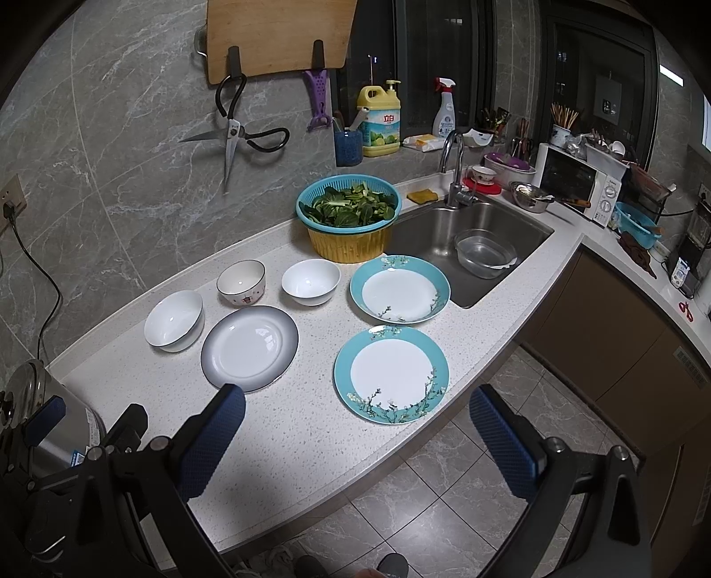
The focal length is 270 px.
Question: which is nearer, the surface at column 154, row 268 or the surface at column 425, row 423
Answer: the surface at column 425, row 423

Question: which is nearer, the surface at column 337, row 213 or the surface at column 562, row 151
Answer: the surface at column 337, row 213

Question: which is nearer, the surface at column 507, row 282 or the surface at column 385, row 527
Answer: the surface at column 507, row 282

Question: From this vantage point, how far off is the surface at column 347, row 329? A rough figure will do.
Answer: roughly 49 cm

Question: how far apart the surface at column 507, row 282 and the surface at column 425, row 423
A rough figure will do.
Answer: roughly 39 cm

